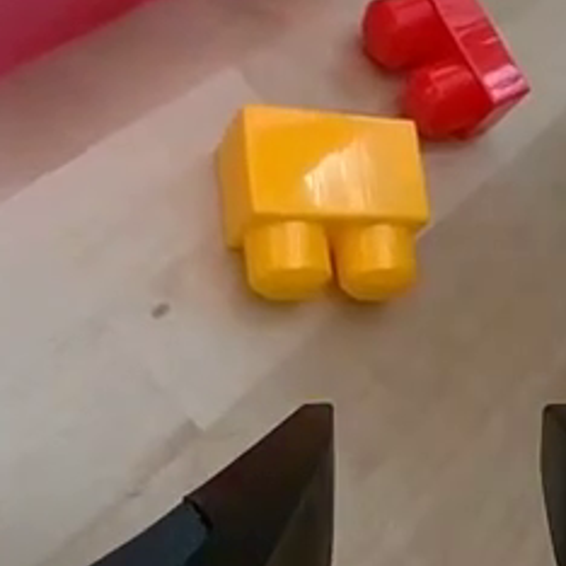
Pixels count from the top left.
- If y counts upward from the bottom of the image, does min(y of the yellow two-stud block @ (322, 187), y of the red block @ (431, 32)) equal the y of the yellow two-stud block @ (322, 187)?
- yes
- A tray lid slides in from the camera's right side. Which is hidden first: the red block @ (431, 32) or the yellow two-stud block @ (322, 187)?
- the red block
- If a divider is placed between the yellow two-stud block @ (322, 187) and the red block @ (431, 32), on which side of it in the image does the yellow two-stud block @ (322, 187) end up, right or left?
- left
